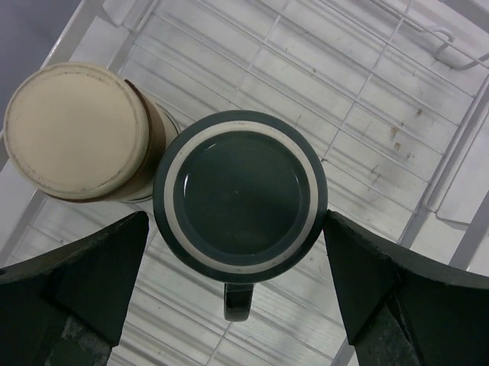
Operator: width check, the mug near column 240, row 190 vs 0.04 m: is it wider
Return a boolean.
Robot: True
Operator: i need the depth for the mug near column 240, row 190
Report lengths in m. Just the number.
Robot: 0.140
